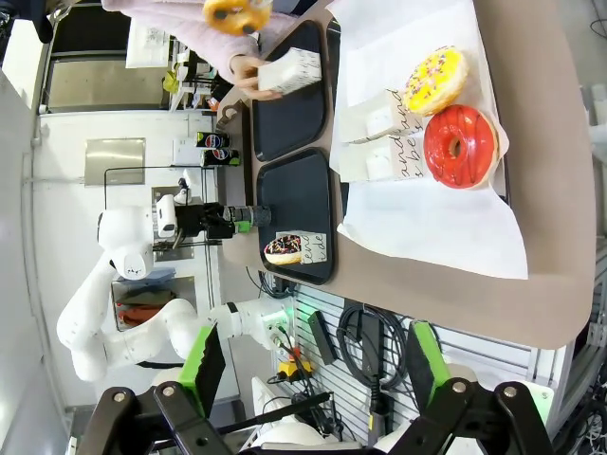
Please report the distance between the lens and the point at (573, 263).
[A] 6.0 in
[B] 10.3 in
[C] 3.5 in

B

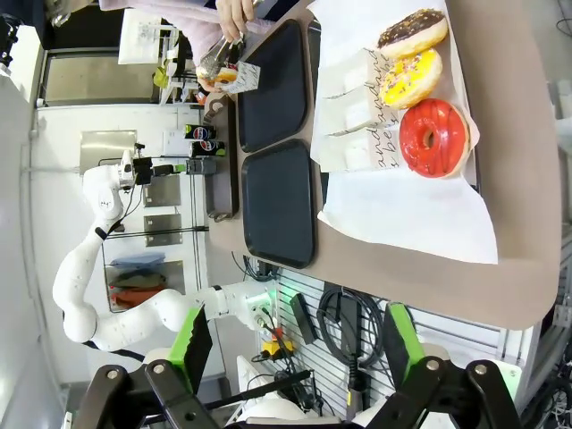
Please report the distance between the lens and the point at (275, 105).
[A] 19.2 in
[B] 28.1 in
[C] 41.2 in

B

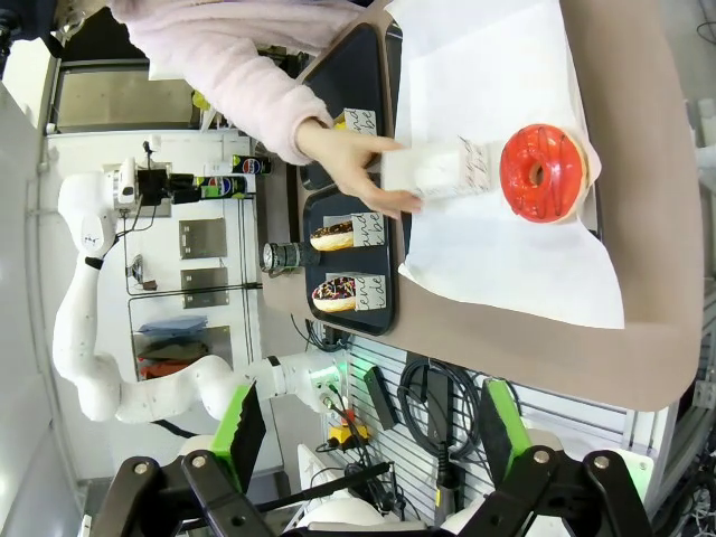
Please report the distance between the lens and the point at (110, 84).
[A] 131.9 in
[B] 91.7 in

A

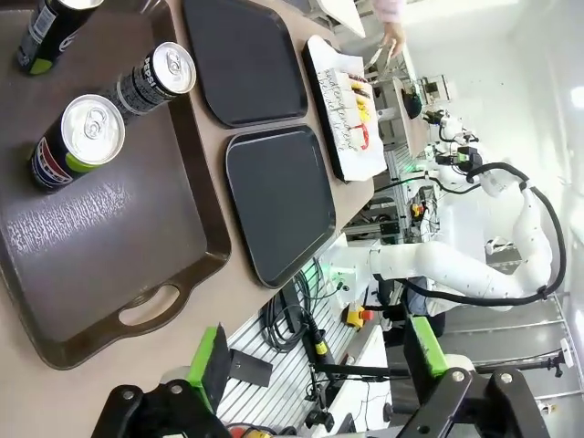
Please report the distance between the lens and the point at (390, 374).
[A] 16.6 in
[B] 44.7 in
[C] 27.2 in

C

